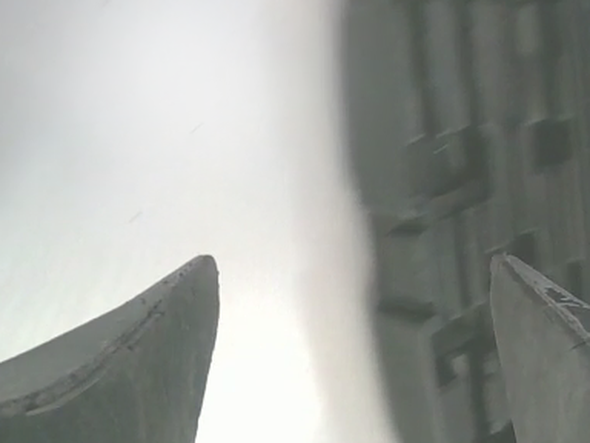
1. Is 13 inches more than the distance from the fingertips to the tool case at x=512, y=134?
yes
